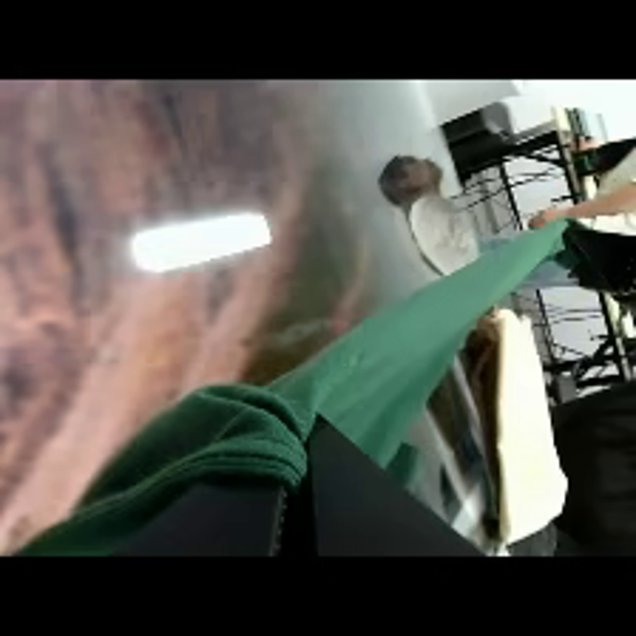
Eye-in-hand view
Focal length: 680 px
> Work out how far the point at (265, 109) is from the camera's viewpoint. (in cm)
72.9 cm from the camera.
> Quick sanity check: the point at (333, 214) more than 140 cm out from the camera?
no
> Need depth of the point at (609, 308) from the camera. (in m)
Roughly 2.594 m from the viewpoint.
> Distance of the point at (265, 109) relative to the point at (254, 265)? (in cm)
19.6 cm or so.
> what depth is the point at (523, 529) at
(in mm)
Estimated at 995 mm.
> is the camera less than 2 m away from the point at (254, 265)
yes
